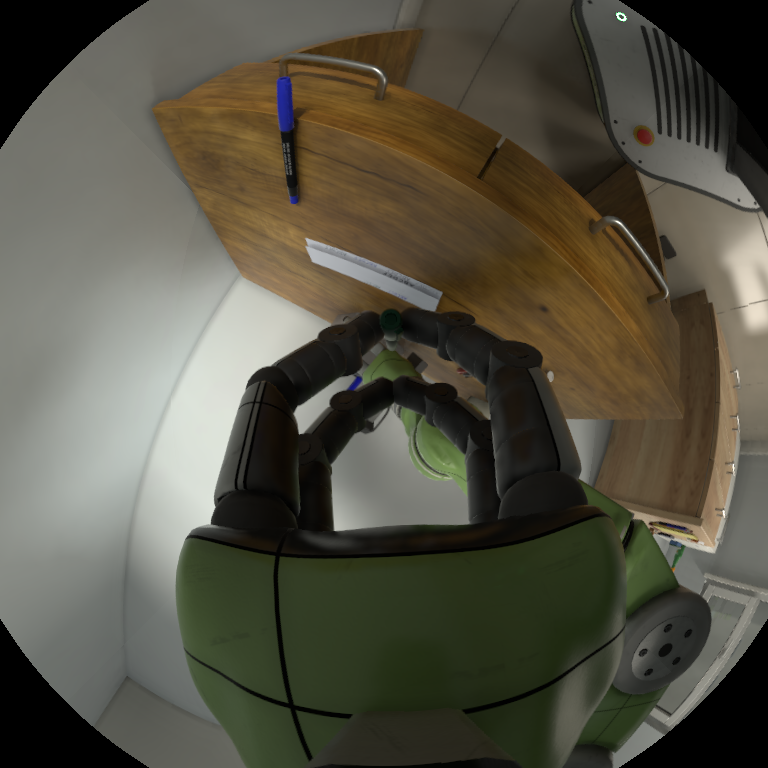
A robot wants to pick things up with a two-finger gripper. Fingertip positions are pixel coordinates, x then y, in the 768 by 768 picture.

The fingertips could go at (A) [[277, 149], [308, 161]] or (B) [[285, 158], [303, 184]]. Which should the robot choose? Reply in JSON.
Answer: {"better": "A", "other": "slips"}

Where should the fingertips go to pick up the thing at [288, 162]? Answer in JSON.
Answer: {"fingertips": [[277, 144], [306, 152]]}

